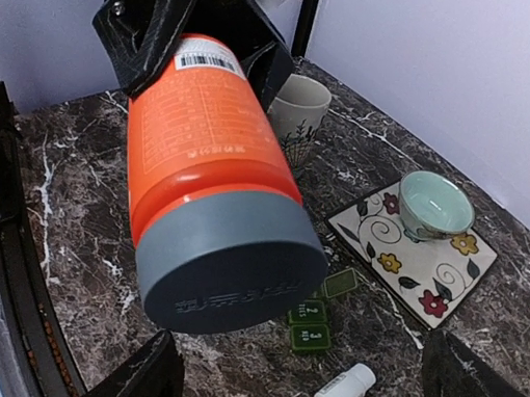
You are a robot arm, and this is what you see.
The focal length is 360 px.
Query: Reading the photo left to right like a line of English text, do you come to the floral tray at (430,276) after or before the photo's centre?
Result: after
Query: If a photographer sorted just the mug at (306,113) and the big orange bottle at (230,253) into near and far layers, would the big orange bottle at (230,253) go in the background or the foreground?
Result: the foreground
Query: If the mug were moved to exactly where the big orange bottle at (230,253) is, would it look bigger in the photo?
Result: yes
